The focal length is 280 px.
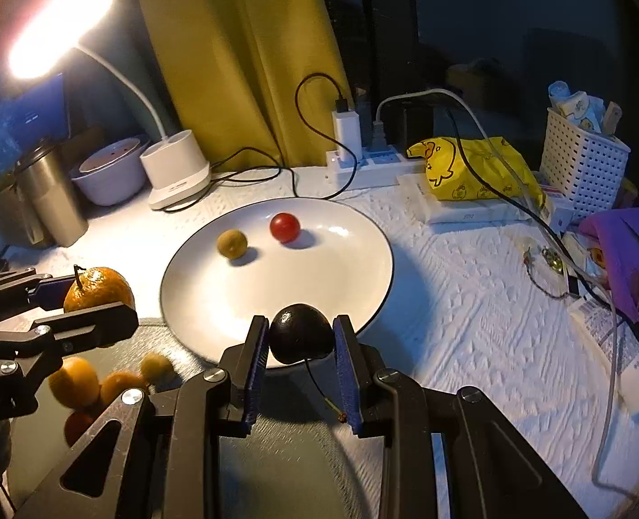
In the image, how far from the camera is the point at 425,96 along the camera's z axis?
261 mm

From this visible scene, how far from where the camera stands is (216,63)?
267 mm

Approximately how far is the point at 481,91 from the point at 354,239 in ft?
1.221

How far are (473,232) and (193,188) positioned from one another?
34.3 centimetres

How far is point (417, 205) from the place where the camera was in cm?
26.1

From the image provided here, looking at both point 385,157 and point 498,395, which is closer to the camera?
point 498,395

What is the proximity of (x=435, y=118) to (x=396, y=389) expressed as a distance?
306mm

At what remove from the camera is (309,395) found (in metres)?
0.153

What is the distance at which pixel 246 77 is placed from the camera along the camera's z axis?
290 mm

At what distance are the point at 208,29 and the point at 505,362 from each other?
1.416 feet

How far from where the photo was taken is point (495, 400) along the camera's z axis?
5.14 inches

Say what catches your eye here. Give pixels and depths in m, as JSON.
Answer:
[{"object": "dark round fruit", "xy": [301, 334], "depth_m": 0.111}, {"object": "grey tray", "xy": [286, 474], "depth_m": 0.116}, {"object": "red tomato", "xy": [284, 227], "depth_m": 0.239}, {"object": "small green fruit", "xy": [232, 243], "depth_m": 0.231}, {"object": "white plate", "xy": [349, 280], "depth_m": 0.211}]

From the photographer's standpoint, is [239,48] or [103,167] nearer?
[239,48]

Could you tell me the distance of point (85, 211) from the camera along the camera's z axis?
356mm

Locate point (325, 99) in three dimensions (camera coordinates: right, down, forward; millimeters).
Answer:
(10, -198, 303)

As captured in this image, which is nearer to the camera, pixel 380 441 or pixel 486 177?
pixel 380 441

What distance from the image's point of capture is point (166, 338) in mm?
187

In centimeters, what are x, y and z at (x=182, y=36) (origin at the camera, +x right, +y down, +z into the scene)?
(-16.9, -28.4, 23.4)
